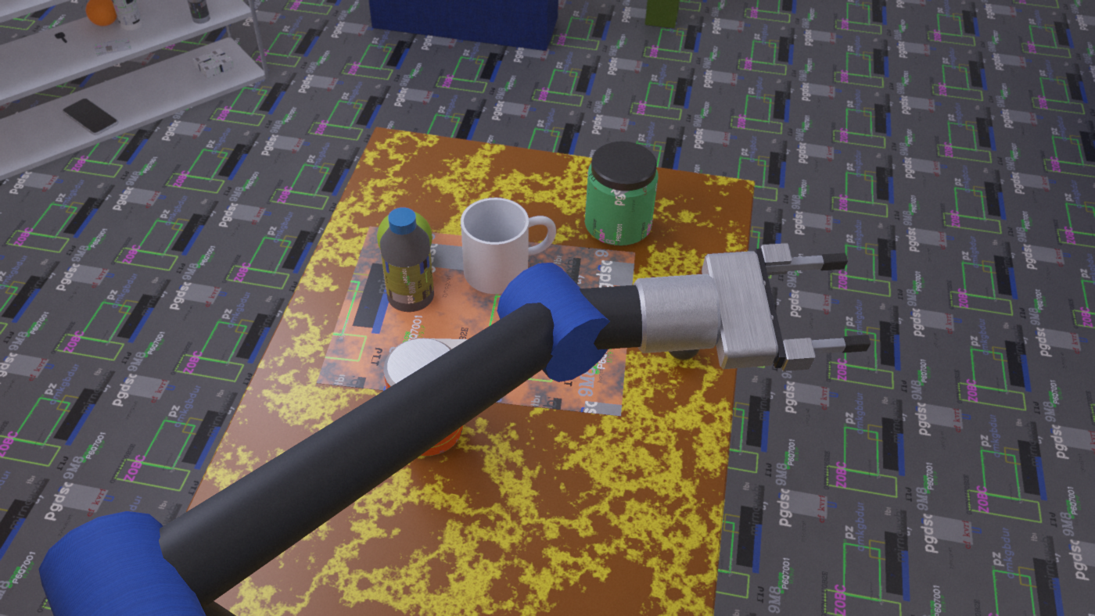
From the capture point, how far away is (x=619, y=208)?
124.6 centimetres

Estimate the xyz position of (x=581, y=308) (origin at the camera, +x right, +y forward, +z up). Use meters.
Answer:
(0.028, 0.849, 0.000)

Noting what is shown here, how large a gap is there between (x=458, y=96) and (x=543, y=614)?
2.168 metres

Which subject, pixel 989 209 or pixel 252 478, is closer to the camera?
pixel 252 478

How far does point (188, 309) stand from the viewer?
2.378m

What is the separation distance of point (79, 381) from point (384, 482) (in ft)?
4.729

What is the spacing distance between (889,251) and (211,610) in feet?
7.269

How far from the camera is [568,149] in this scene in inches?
109.76

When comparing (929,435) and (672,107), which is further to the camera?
(672,107)

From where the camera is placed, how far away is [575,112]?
9.507 ft

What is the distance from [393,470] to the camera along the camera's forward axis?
711 mm

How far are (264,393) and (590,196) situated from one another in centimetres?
44.6

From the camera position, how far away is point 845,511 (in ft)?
6.756

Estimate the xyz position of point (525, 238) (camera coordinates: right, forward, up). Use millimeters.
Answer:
(-26, 1203, 80)

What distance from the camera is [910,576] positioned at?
6.455ft

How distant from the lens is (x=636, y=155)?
1252mm

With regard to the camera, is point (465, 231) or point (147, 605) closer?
point (147, 605)
